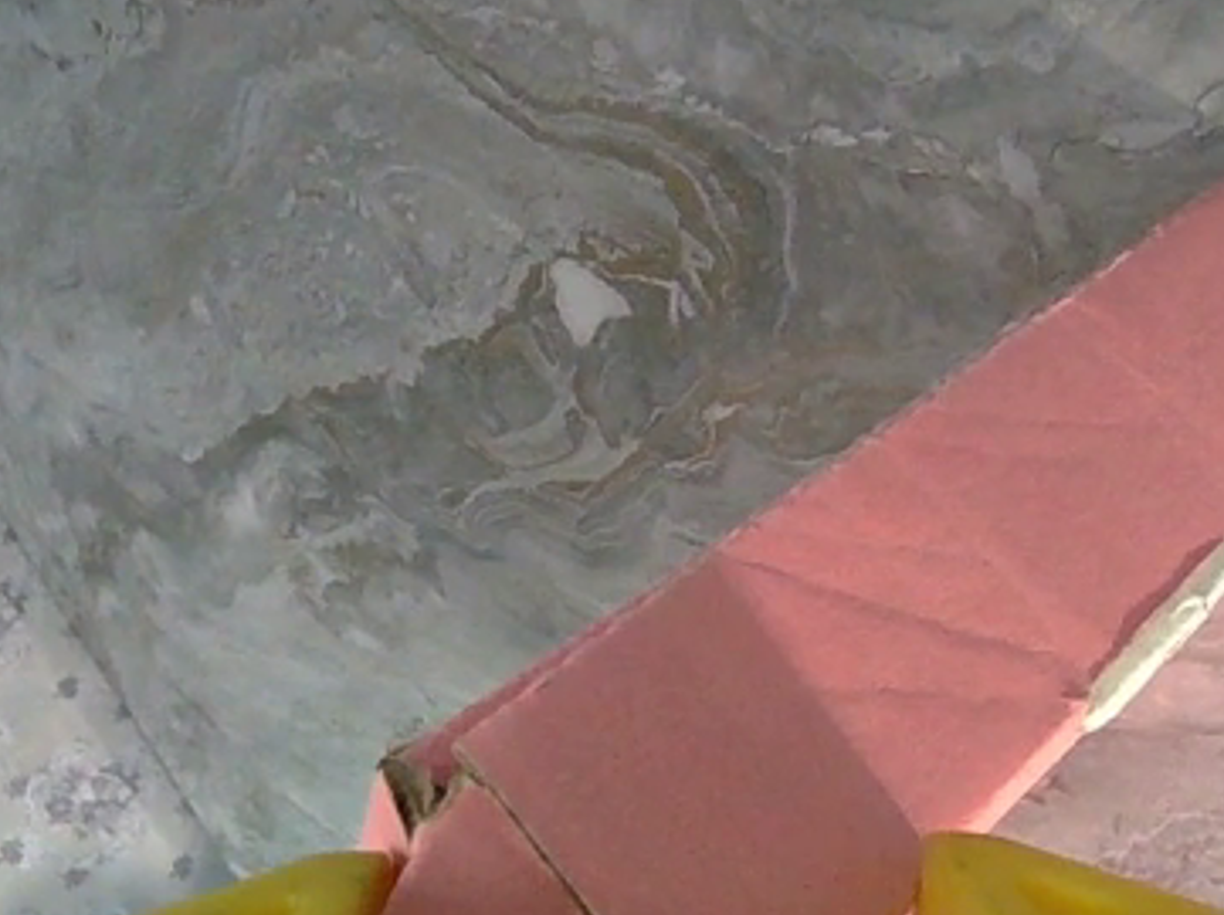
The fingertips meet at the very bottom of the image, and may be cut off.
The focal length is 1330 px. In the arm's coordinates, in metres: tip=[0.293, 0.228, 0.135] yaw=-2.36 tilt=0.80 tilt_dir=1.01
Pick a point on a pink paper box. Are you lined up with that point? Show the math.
Pink paper box: at (659, 845)
Spot straight below the gripper: (660, 909)
Offset right in the image ≈ 0.001 m
Offset up in the image ≈ 0.008 m
Image right, in the arm's axes = (cos(yaw), sin(yaw)) = (cos(-2.36), sin(-2.36)) = (-0.710, -0.704)
Image up, in the arm's axes = (-sin(yaw), cos(yaw)) = (0.704, -0.710)
Move = offset right × image right + offset up × image up = 0.001 × (-0.710, -0.704) + 0.008 × (0.704, -0.710) = (0.005, -0.006) m
Target = tip + move = (0.293, 0.228) + (0.005, -0.006) = (0.298, 0.222) m
Distance to move = √(0.005² + (-0.006)²) = 0.008 m
Lined up (within 0.02 m)? 0.008 < 0.02, so yes
